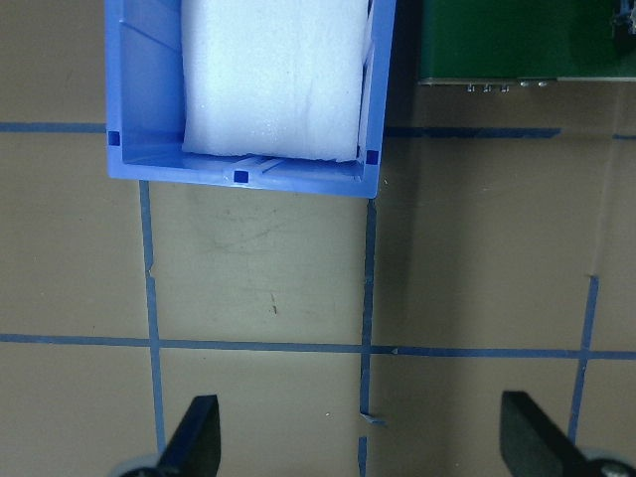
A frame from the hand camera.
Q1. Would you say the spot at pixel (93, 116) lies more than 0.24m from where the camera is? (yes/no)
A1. yes

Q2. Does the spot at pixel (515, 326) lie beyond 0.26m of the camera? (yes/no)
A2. yes

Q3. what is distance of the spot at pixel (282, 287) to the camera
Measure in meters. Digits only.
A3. 0.506

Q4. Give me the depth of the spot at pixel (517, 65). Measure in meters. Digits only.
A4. 0.377

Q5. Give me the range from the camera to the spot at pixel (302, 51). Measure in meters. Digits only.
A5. 0.417

